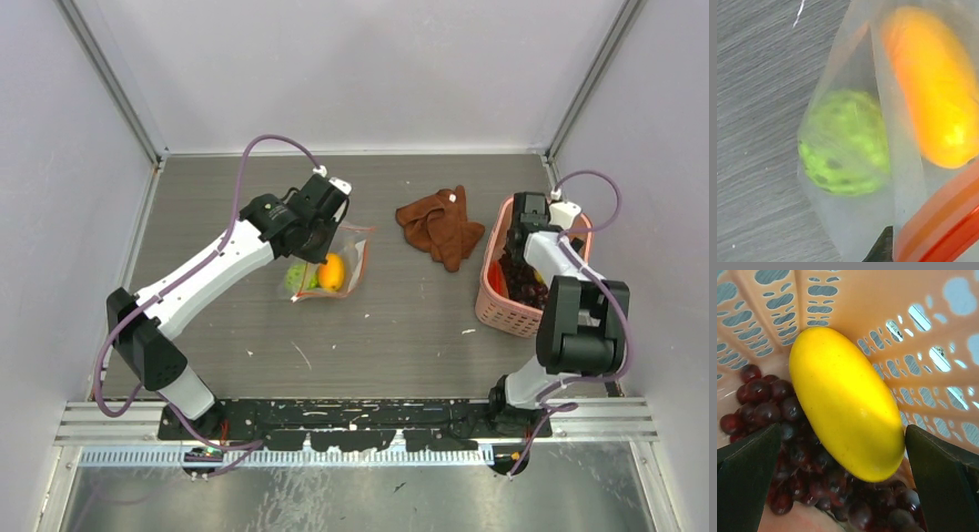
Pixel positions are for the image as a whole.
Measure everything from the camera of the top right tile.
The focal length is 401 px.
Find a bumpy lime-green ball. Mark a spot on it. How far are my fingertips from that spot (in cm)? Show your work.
Where the fingertips would meet: at (899, 236), depth ≈ 14.9 cm
Bumpy lime-green ball: at (845, 141), depth ≈ 30.4 cm
Ahead = object depth − fingertip depth = 30.4 − 14.9 = 15.5 cm
Right of the fingertips ≈ -4.3 cm
Down from the fingertips ≈ -5.4 cm
Total distance = √(ahead² + right² + down²) = √(15.5² + (-4.3)² + (-5.4)²) = 17.0 cm
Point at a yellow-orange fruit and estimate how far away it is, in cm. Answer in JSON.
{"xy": [935, 84], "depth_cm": 25.9}
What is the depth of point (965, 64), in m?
0.282
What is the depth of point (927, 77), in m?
0.261
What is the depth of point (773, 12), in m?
0.311
